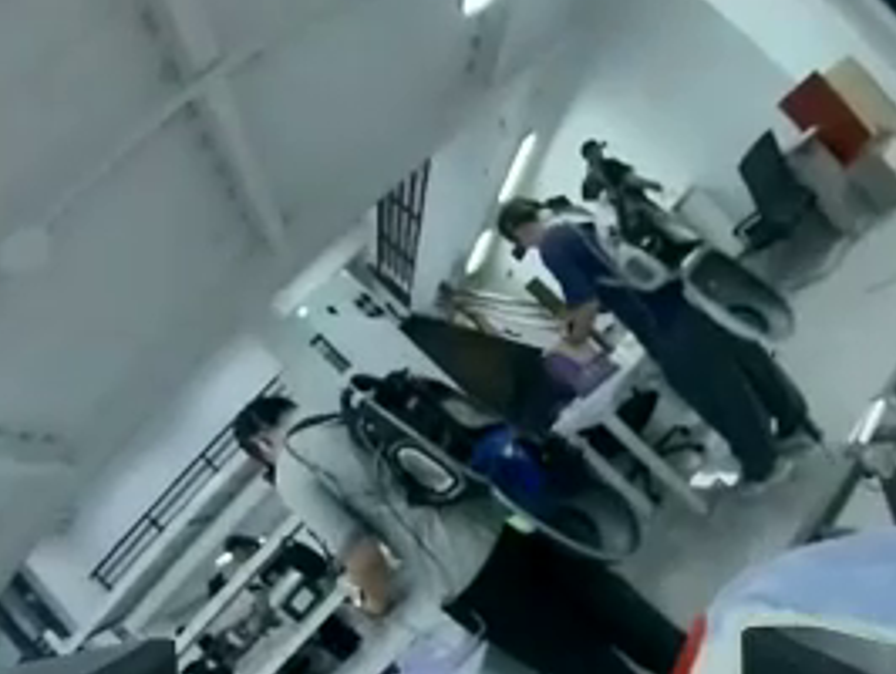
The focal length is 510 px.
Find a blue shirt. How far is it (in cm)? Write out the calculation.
Pixel: (584, 274)
Edge pixels: (541, 245), (675, 323)
Apparent size = sqrt((675 - 541)**2 + (323 - 245)**2) = 155 px
Real size ~ 62.2 cm
Depth = focal length * real size / apparent size = 510 * 62.2 / 155 = 204.7 cm
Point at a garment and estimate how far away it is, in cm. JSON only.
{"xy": [547, 604], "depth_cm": 130.6}
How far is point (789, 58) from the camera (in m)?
2.958
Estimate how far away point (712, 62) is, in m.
3.279
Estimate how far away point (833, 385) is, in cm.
211.1
